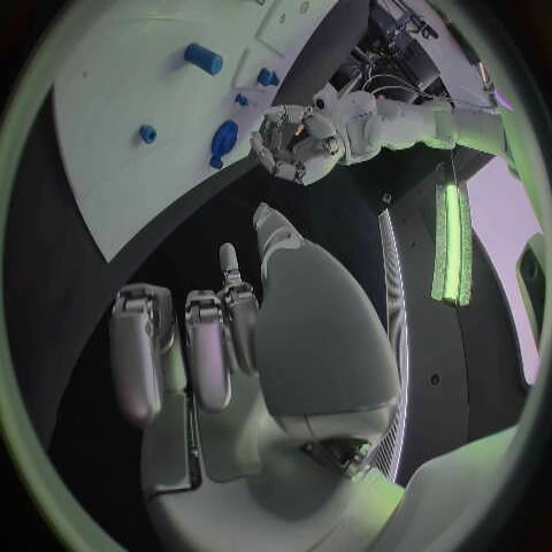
* **nearer item, the spot at (152, 163) vs the spot at (199, 139):** spot at (152, 163)
* **the spot at (137, 223) range from camera (centimeters):** 17.4
* **distance the spot at (186, 137) to the spot at (152, 163) (centimeters):** 5.9
* **closer to viewer the spot at (156, 193) vs the spot at (135, 262):** spot at (156, 193)
* **the spot at (186, 137) camera range (centimeters):** 16.6
